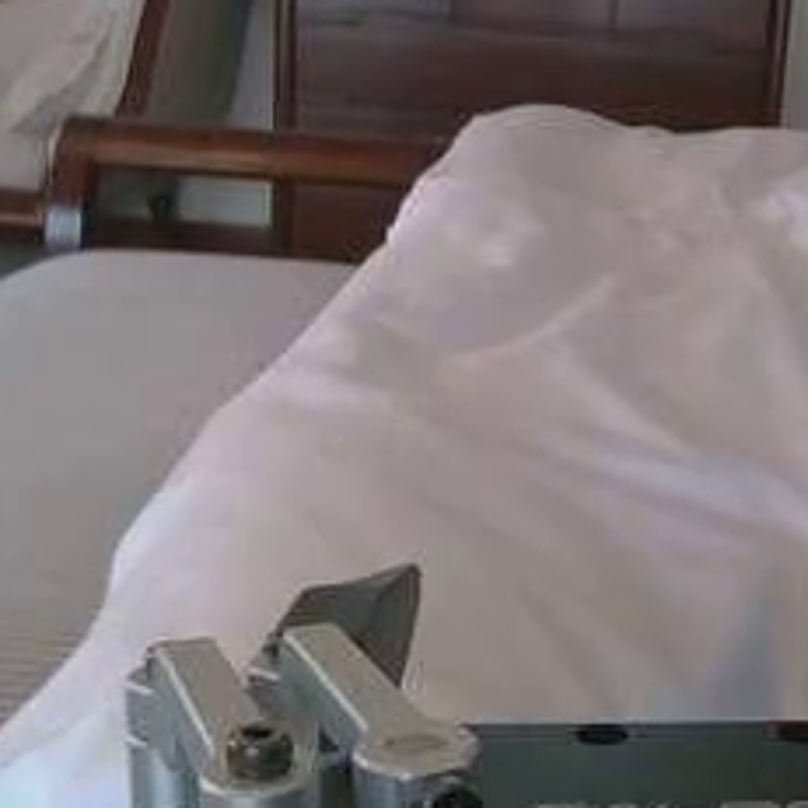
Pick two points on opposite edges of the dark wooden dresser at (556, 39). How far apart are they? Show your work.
True size ≈ 114.2 cm
Opposite edges: (279, 24), (785, 53)
Apparent size = sqrt((785 - 279)^2 + (53 - 24)^2) = 507 px
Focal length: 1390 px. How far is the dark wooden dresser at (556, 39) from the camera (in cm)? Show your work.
Depth = focal length * true size / apparent size = 1390 * 114.2 / 507 = 313.1 cm
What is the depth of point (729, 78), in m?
3.141
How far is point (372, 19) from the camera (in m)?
3.095
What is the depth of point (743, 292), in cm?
78.5
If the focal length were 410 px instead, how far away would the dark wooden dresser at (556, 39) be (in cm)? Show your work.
Depth = focal length * true size / apparent size = 410 * 114.2 / 507 = 92.4 cm
